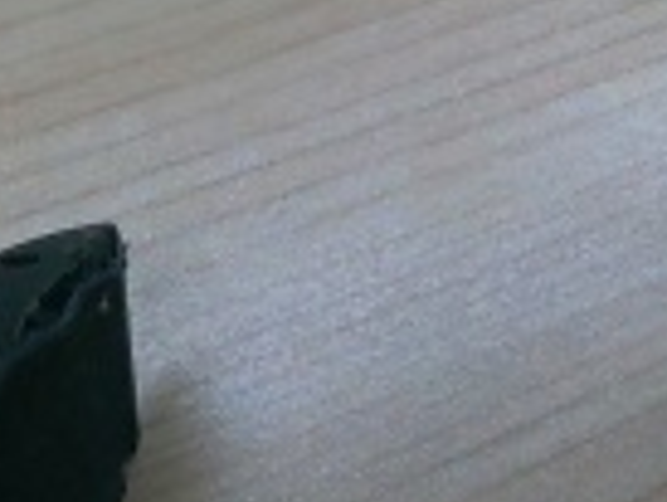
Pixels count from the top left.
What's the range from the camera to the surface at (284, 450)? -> It's roughly 10.5 cm from the lens.
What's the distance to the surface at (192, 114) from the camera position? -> Close to 12.5 cm.
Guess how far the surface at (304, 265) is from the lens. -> The camera is 11.4 cm from the surface at (304, 265).
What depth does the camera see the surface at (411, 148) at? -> I'd say 12.0 cm.
